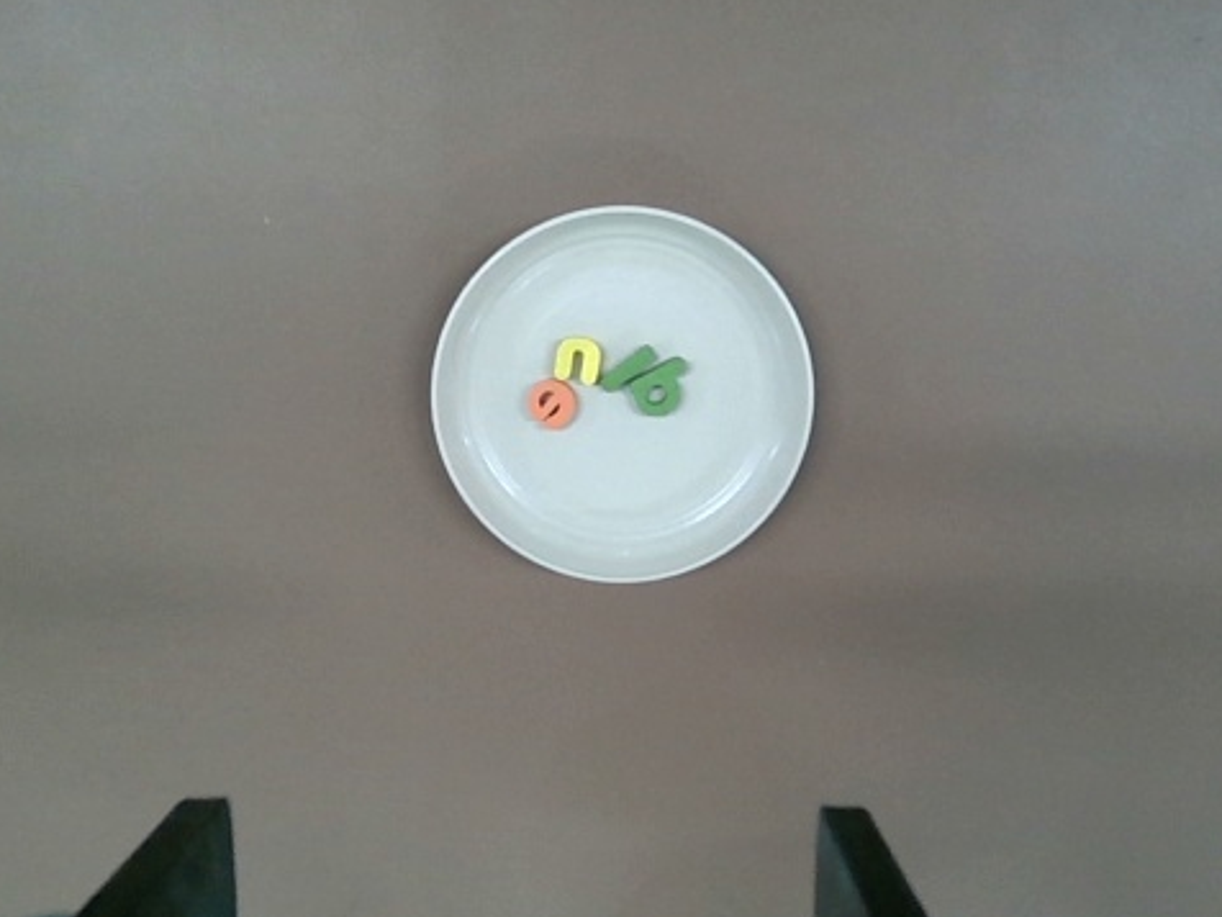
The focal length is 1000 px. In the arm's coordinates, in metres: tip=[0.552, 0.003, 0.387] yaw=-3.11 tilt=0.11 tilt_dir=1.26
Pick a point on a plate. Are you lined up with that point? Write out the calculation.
Plate: pixel (722, 476)
Where the gripper would land: (597, 423)
Gap right in the image: about 0.067 m
Gap up in the image: about -0.029 m
Image right, in the arm's axes = (cos(yaw), sin(yaw)) = (cos(-3.11), sin(-3.11)) = (-1.000, -0.032)
Image up, in the arm's axes = (-sin(yaw), cos(yaw)) = (0.032, -1.000)
Move = gap right * image right + gap up * image up = 0.067 * (-1.000, -0.032) + (-0.029) * (0.032, -1.000) = (-0.068, 0.027) m
Target = tip + move = (0.552, 0.003) + (-0.068, 0.027) = (0.484, 0.030) m
Distance to move = sqrt((-0.068)^2 + 0.027^2) = 0.073 m
Lined up (within 0.02 m)? 0.073 >= 0.02, so no
